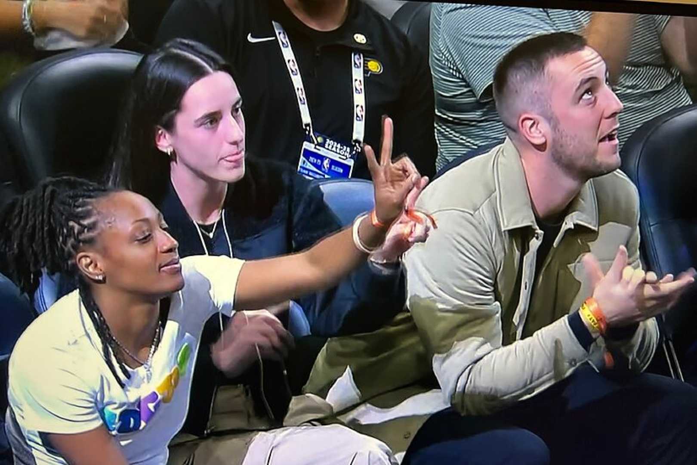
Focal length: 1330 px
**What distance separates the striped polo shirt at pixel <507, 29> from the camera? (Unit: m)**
2.441m.

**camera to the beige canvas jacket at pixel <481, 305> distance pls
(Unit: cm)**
237.6cm.

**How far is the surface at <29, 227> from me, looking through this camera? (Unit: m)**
2.212m.

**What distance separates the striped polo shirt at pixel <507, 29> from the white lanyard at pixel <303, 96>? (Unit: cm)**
41.0cm.

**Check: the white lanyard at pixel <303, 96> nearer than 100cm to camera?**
No.

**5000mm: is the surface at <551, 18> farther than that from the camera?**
No.

